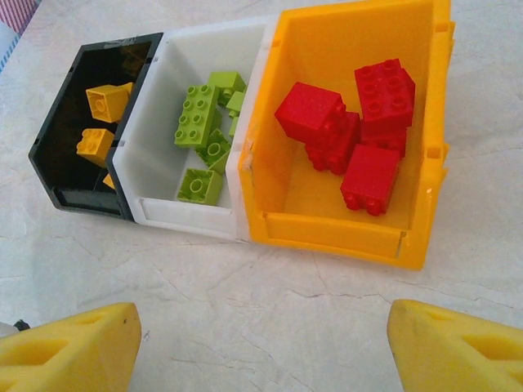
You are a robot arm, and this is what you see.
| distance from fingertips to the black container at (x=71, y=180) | 33.9 cm |
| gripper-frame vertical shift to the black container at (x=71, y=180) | down 6.7 cm |
